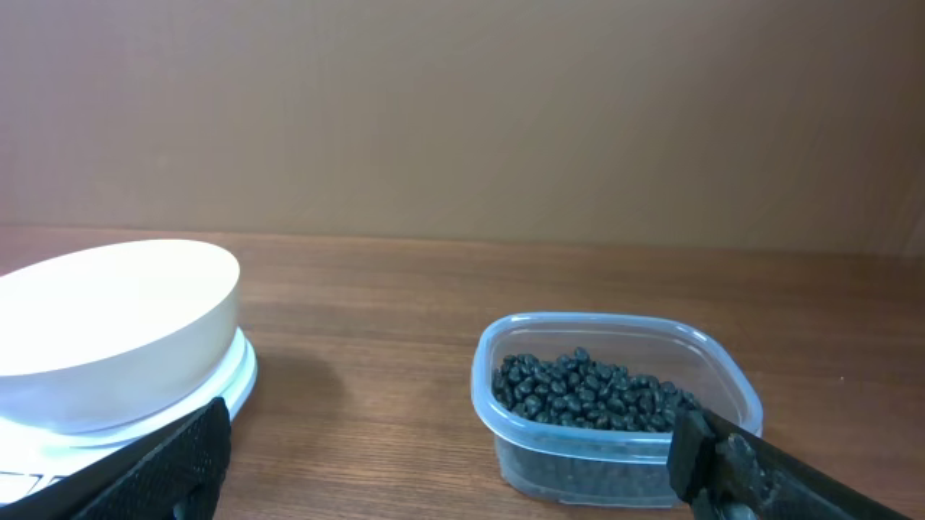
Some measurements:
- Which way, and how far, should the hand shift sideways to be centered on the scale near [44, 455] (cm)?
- 25.2 centimetres left
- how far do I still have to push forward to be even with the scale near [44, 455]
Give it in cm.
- approx. 13.3 centimetres
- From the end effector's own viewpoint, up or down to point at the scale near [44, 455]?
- down
